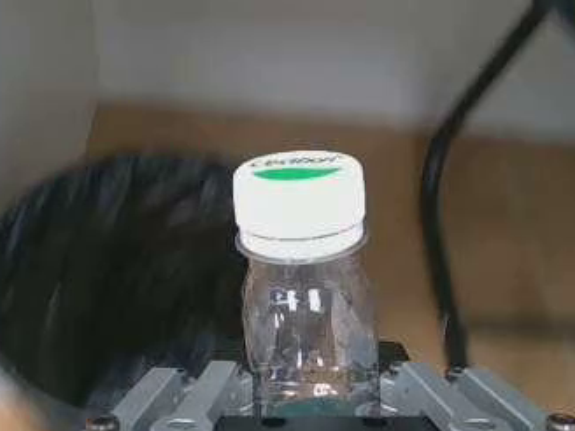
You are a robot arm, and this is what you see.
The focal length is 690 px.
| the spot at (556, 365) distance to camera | 28.4 in |
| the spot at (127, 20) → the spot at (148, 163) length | 13.8 in |
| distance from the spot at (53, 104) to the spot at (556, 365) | 22.9 in |
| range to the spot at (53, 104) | 27.0 in |
